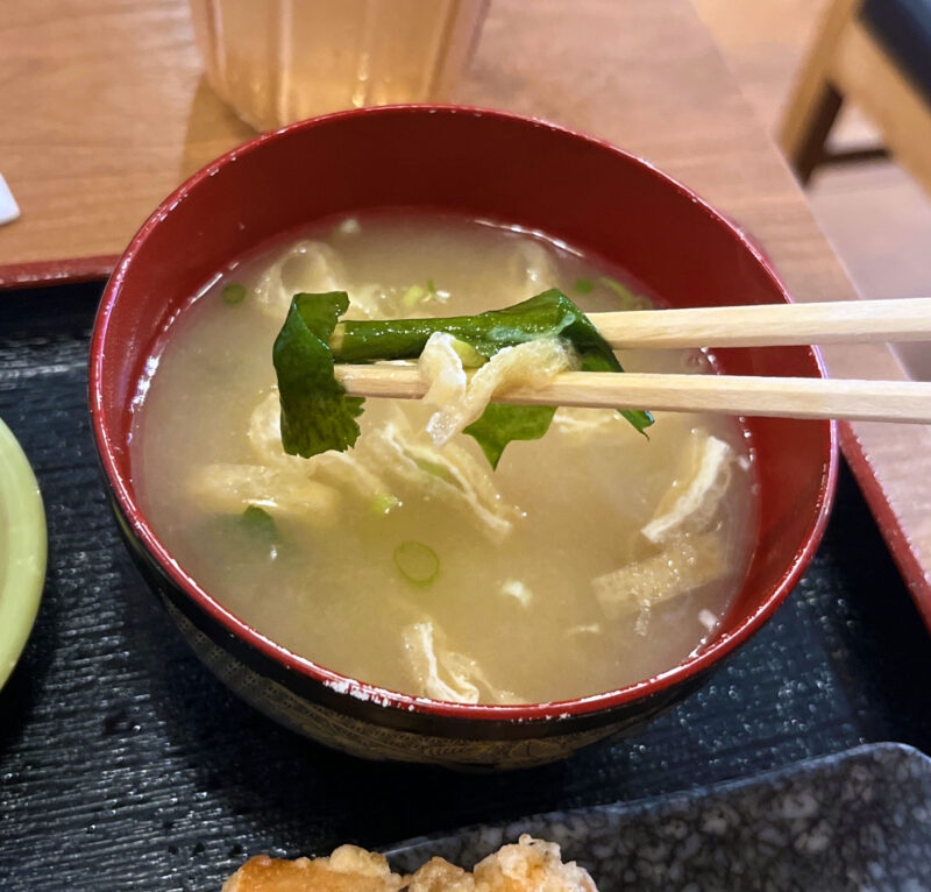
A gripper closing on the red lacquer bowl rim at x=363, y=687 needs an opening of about 10.0 centimeters.
